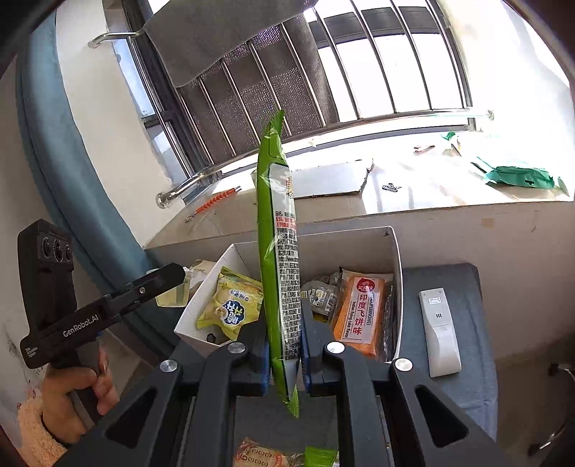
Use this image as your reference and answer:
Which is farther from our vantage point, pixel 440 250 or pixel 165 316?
pixel 165 316

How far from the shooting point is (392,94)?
50.3cm

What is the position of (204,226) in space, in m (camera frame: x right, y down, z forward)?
(-0.215, -0.061, 0.579)

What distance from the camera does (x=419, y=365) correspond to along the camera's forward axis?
22.4 centimetres

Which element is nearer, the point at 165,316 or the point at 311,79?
the point at 311,79

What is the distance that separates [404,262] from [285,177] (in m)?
0.352

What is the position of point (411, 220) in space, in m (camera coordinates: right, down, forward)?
(0.206, -0.045, 0.310)

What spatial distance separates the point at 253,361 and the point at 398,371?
0.054m

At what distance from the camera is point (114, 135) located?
1.798 ft

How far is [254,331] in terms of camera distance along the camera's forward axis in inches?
3.64

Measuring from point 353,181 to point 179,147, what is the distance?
0.808 m

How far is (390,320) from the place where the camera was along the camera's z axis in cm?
23.9

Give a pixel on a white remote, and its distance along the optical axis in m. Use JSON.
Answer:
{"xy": [440, 332], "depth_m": 0.224}

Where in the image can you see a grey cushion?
[474, 287]

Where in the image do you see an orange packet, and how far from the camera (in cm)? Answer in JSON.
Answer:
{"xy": [359, 316], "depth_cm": 25.1}

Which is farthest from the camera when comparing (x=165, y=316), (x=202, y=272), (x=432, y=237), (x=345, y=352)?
(x=165, y=316)

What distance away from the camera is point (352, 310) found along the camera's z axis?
264 mm

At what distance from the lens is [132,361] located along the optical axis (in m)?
0.805

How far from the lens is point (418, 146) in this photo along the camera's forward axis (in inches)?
19.71

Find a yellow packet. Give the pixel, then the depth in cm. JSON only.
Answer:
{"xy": [230, 305], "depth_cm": 32.7}

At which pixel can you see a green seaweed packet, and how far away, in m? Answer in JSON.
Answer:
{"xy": [280, 252], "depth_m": 0.091}

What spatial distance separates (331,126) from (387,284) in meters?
0.583
